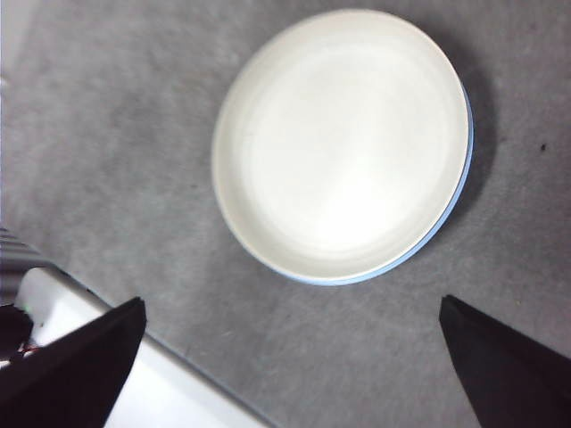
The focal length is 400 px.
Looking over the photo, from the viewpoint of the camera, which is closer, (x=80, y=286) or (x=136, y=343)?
(x=136, y=343)

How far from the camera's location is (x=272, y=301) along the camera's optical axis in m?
0.338

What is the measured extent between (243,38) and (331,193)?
0.197 m

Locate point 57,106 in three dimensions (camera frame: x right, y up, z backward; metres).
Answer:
(-0.325, 0.147, -0.559)

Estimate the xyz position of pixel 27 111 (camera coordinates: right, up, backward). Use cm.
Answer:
(-39.5, 15.2, -60.2)

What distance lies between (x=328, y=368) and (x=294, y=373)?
3.0 centimetres

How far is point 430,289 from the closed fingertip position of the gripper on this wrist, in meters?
0.181

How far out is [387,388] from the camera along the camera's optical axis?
279 millimetres

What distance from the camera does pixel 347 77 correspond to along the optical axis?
32.2cm

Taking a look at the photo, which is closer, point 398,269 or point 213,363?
point 398,269

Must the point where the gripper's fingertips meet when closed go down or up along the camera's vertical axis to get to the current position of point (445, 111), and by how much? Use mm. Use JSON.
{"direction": "up", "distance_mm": 98}

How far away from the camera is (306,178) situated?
0.329 metres

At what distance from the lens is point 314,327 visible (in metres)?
0.314

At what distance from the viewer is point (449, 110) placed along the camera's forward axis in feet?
0.892

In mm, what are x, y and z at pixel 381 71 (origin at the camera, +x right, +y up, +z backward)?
(68, 108, -308)

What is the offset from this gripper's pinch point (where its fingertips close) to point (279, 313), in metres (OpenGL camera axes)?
(-0.012, -0.054, -0.209)

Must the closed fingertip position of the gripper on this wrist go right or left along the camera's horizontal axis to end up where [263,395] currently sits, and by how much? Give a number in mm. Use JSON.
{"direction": "left", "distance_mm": 24}

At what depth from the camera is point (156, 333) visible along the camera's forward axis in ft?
1.303

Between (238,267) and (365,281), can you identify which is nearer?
(365,281)

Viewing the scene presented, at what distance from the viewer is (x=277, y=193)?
0.341m

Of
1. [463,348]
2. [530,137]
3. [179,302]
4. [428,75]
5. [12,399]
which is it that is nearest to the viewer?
[12,399]

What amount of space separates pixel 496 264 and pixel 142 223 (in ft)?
1.116

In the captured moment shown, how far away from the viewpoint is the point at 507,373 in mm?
90

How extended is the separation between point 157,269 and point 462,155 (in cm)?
30.4

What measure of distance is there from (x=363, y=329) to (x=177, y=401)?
0.193 meters

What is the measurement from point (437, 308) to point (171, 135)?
1.031 feet

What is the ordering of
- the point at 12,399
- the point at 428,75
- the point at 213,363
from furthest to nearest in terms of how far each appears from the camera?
1. the point at 213,363
2. the point at 428,75
3. the point at 12,399
